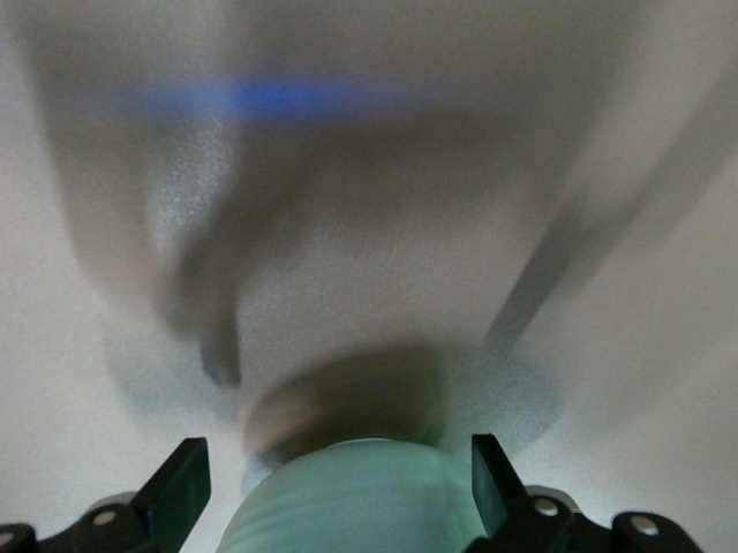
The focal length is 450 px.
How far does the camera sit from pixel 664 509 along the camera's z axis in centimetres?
28.0

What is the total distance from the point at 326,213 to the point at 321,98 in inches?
1.15

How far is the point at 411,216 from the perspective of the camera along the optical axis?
0.117 meters

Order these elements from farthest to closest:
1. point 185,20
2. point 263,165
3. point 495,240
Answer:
point 495,240, point 263,165, point 185,20

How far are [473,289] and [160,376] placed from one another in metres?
0.108

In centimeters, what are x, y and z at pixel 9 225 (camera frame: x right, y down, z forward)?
(-8.7, -1.3, 10.7)

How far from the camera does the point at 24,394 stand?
15.0cm

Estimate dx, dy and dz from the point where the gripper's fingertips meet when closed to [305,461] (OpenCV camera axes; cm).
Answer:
(-1.4, 0.8, 0.1)

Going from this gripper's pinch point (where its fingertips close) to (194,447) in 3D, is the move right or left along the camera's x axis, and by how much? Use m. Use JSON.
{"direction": "left", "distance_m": 0.045}

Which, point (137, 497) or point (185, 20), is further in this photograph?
point (137, 497)

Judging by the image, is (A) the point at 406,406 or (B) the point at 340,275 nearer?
(B) the point at 340,275

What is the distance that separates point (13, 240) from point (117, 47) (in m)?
0.059

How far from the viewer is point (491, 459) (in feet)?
0.423

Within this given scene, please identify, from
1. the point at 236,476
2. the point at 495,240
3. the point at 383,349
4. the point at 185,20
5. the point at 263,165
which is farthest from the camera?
the point at 236,476

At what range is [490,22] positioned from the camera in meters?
0.088

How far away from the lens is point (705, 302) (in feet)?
0.506

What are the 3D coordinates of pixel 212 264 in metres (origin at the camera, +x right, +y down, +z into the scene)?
(-0.043, -0.004, 0.121)

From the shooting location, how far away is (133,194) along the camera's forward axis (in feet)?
0.344

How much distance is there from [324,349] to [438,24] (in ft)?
0.333

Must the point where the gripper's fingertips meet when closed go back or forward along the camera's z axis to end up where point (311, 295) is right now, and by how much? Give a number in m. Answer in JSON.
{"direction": "back", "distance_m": 0.031}

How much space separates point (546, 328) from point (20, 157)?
0.155 m

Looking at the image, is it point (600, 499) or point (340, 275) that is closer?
point (340, 275)

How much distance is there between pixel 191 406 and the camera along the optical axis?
16.4 centimetres

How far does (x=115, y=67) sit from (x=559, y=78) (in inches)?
3.61

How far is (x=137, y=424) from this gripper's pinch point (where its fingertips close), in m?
0.079

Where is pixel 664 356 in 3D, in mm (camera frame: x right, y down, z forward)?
(116, 31, 174)

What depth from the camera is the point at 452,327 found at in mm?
149
